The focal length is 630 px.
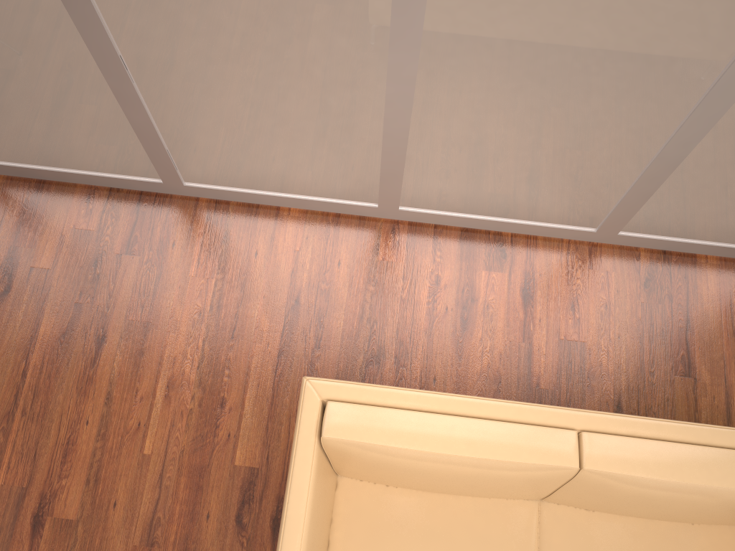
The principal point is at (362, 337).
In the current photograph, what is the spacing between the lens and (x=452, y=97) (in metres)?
2.18

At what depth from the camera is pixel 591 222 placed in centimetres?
288

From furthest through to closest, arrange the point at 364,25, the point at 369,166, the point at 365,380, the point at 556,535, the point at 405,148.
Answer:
1. the point at 365,380
2. the point at 369,166
3. the point at 405,148
4. the point at 556,535
5. the point at 364,25

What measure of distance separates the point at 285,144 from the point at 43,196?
136 cm

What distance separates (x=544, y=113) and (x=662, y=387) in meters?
1.40

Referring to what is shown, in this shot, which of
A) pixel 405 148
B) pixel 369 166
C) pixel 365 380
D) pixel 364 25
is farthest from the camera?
pixel 365 380

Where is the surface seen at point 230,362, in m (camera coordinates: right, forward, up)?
(-0.60, 2.87, -0.12)

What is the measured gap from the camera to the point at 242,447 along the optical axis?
2.76m

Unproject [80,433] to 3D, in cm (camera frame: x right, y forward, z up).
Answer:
(-124, 277, -42)

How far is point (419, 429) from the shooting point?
1.96 m

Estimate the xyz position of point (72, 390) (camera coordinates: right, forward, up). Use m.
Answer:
(-1.29, 2.82, -0.24)

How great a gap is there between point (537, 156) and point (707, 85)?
24.5 inches

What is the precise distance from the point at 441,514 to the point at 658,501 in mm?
723

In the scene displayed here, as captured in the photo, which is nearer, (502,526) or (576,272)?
(502,526)

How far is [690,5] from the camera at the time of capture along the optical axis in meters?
1.71

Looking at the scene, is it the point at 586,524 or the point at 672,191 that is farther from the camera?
the point at 672,191

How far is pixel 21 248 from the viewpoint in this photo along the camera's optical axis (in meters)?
3.02

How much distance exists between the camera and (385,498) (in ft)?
7.58

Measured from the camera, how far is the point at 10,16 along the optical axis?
206 centimetres

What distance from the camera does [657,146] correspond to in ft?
7.54

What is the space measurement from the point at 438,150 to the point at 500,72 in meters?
0.49

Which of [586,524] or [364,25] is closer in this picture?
[364,25]

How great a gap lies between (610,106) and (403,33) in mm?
753
